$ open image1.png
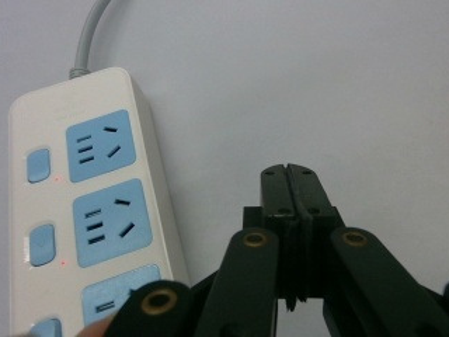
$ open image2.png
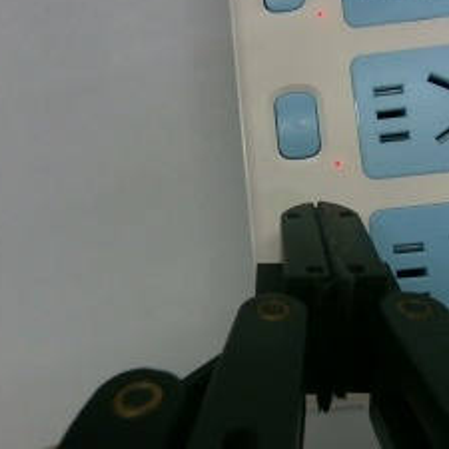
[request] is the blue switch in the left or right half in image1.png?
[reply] left
